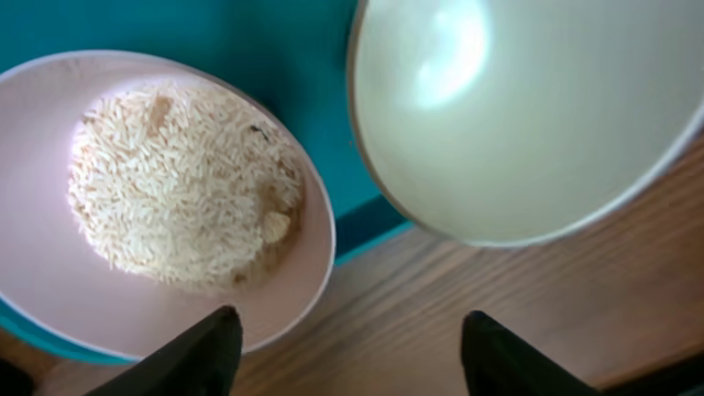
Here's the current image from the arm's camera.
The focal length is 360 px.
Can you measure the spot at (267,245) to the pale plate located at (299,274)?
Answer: 2.1 centimetres.
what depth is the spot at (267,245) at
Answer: 15.6 centimetres.
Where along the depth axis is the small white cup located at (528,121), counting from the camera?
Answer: 10.6 centimetres.
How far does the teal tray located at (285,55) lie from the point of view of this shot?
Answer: 14.0 centimetres.
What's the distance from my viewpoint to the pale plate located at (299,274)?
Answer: 14.7 centimetres.
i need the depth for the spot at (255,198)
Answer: 14.9 centimetres.
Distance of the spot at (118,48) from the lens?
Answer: 13.3 centimetres.
